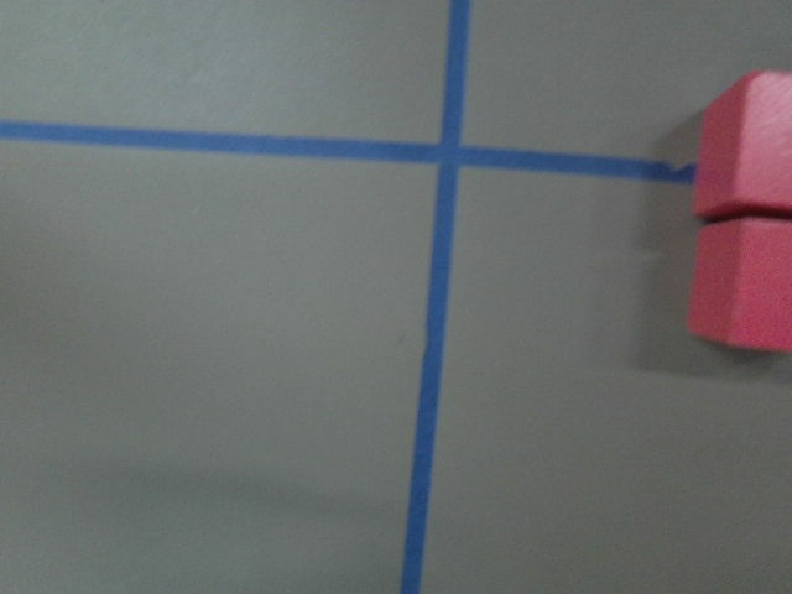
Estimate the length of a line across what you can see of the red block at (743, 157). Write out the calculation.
True span ≈ 5.2 cm
Edge pixels: (743, 78), (743, 214)
Span in the image = 214 - 78 = 136 px
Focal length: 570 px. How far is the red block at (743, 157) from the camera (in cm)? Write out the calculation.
Distance from the camera = focal length · true span / span in the image = 570 · 5.2 / 136 = 21.8 cm
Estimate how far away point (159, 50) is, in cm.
29.5
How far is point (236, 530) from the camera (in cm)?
30.6
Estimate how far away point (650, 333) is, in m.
0.27
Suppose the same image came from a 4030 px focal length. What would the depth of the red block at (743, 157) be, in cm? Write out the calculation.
Distance from the camera = focal length · true span / span in the image = 4030 · 5.2 / 136 = 154.1 cm
